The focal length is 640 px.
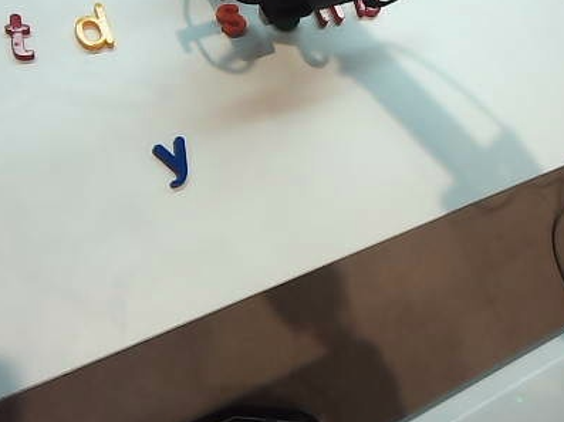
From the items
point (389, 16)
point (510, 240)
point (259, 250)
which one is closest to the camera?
point (259, 250)

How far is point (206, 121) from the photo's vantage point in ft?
1.54

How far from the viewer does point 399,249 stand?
133.1 cm

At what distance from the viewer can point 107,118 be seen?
44.9cm

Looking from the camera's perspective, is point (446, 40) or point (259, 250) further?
point (446, 40)

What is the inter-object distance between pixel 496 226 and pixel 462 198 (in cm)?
95.8

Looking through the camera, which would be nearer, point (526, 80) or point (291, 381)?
point (526, 80)

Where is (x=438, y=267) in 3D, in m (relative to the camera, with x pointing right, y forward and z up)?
(0.330, 1.345, -0.121)

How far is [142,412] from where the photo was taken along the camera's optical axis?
1115mm

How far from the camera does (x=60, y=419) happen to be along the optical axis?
108.0 cm

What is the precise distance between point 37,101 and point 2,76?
2.7 cm

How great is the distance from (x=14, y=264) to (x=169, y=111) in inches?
5.56

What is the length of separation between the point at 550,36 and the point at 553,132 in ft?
0.34

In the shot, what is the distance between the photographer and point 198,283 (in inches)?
17.22

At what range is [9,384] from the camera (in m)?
0.39

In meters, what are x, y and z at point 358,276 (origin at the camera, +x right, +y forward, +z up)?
(0.154, 1.288, -0.131)

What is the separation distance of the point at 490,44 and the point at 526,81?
0.155ft

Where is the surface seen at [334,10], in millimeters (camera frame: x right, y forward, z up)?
(43, 525, 165)

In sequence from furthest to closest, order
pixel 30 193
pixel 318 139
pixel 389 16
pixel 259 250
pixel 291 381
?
pixel 291 381, pixel 389 16, pixel 318 139, pixel 259 250, pixel 30 193

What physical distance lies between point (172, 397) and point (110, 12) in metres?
0.81

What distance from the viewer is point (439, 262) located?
1351 mm

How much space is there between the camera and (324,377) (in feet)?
3.99

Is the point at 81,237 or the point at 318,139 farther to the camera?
the point at 318,139
